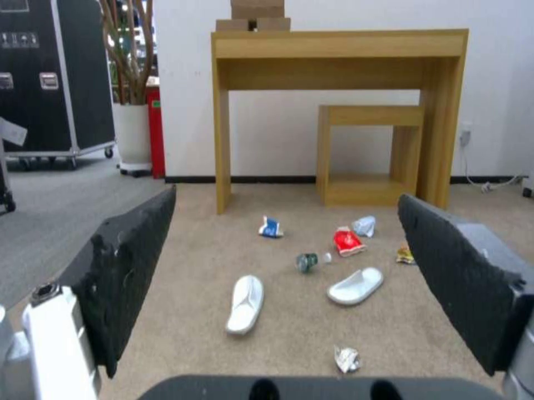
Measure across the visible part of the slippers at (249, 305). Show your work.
Actual span ~ 10.3 cm
Endpoints: (231, 302), (261, 308)
Span in pixels = sqrt((261 - 231)**2 + (308 - 302)**2) = 31 px
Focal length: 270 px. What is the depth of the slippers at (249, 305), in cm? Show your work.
Depth = focal length * actual span / span in pixels = 270 * 10.3 / 31 = 89.7 cm
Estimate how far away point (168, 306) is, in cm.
92.6
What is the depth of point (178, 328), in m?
0.839
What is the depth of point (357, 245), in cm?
121.6
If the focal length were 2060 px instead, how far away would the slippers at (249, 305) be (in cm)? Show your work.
Depth = focal length * actual span / span in pixels = 2060 * 10.3 / 31 = 684.5 cm
